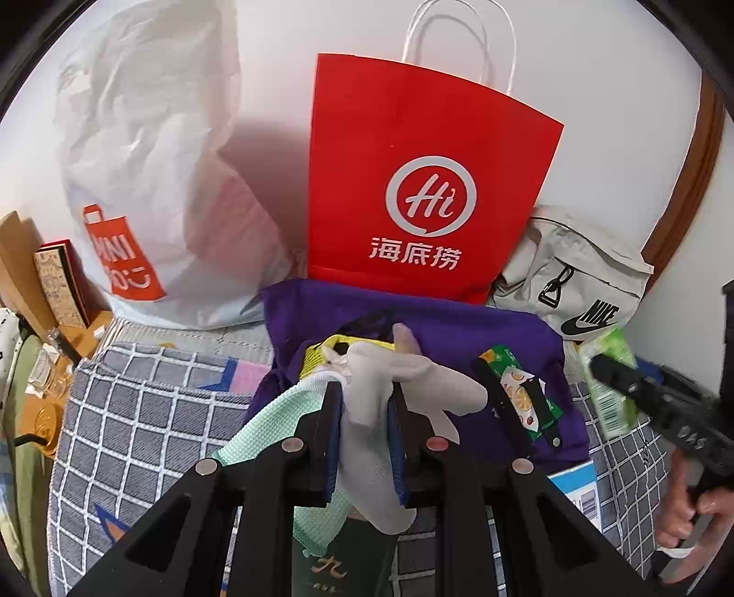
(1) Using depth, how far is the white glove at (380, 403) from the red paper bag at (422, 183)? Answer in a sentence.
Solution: From the white glove at (380, 403) to the red paper bag at (422, 183) it is 20.2 cm.
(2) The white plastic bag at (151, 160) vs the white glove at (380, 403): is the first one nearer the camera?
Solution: nope
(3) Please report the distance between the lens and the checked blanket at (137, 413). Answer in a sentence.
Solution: The distance from the camera to the checked blanket at (137, 413) is 20.6 cm.
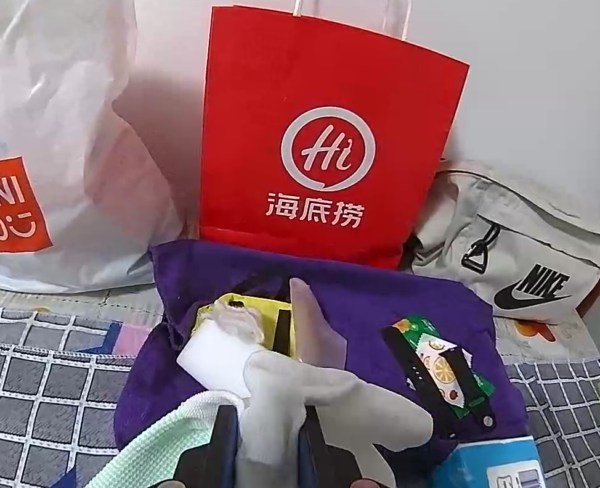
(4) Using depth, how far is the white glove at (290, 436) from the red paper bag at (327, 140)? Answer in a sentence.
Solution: From the white glove at (290, 436) to the red paper bag at (327, 140) it is 28.5 cm.
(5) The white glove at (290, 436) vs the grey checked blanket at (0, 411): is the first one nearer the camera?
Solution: yep
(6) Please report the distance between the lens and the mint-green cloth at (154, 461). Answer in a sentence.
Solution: The distance from the camera to the mint-green cloth at (154, 461) is 8.6 cm.
